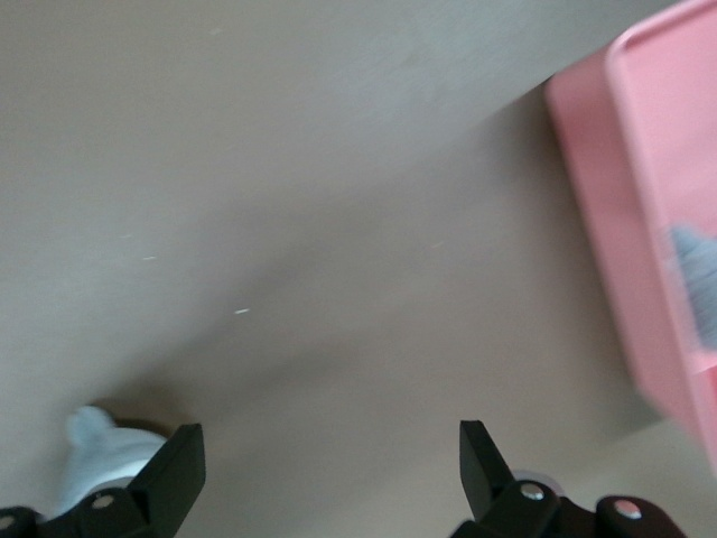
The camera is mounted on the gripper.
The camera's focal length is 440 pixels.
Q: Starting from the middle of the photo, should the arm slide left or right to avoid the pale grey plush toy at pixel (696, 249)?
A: Left
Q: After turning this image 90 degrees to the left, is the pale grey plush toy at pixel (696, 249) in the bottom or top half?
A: Top
